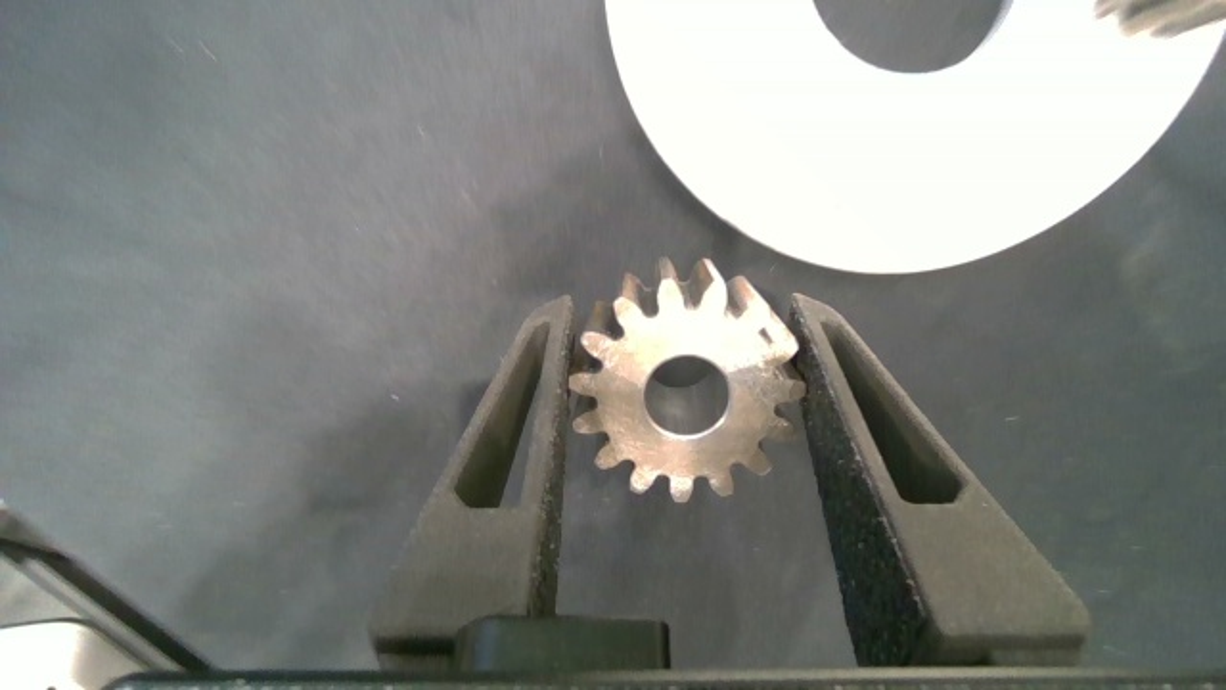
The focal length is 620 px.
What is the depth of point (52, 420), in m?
0.175
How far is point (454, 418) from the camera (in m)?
0.169
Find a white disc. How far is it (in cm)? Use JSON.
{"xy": [841, 163], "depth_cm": 14.5}
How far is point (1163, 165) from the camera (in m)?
0.150
